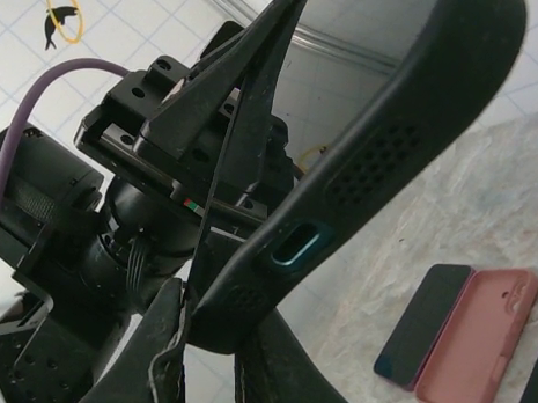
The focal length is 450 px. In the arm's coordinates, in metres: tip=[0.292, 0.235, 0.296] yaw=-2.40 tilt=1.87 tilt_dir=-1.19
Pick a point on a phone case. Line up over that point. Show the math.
Phone case: pixel (472, 351)
Spot straight below the gripper: below the picture
Gap right in the picture ≈ 0.036 m
Gap up in the picture ≈ 0.317 m
Picture right, in the arm's axes = (cos(yaw), sin(yaw)) = (cos(-2.40), sin(-2.40)) = (-0.737, -0.675)
Picture up, in the arm's axes = (-sin(yaw), cos(yaw)) = (0.675, -0.737)
Move = gap right × picture right + gap up × picture up = 0.036 × (-0.737, -0.675) + 0.317 × (0.675, -0.737) = (0.187, -0.258) m
Target = tip + move = (0.292, 0.235) + (0.187, -0.258) = (0.479, -0.023) m
Distance to move = √(0.187² + (-0.258)²) = 0.319 m
Already lined up (within 0.02 m)? 0.319 ≥ 0.02, so no
